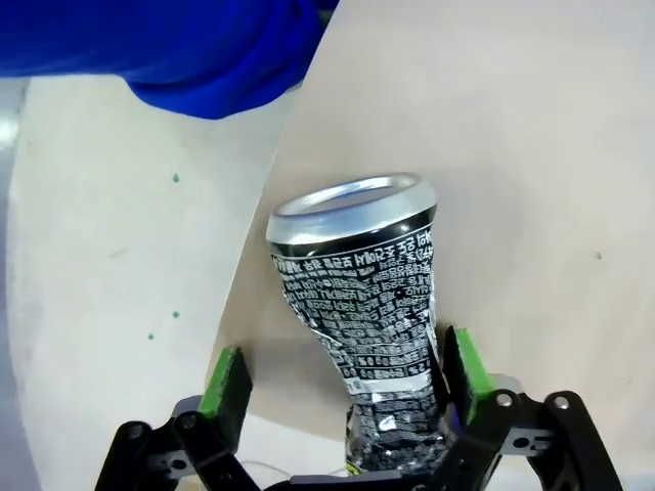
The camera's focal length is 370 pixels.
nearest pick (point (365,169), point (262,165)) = point (365,169)
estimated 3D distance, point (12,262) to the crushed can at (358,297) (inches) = 61
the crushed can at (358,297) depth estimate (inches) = 4
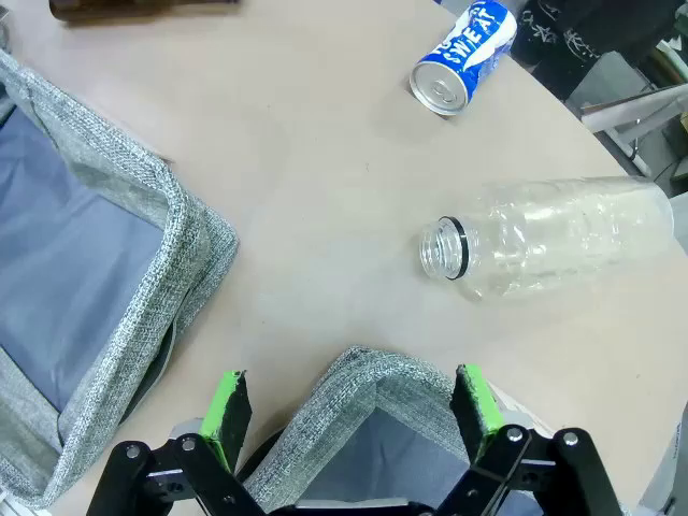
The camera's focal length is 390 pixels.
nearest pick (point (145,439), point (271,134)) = point (145,439)
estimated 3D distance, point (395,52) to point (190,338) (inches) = 11
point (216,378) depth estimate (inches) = 10
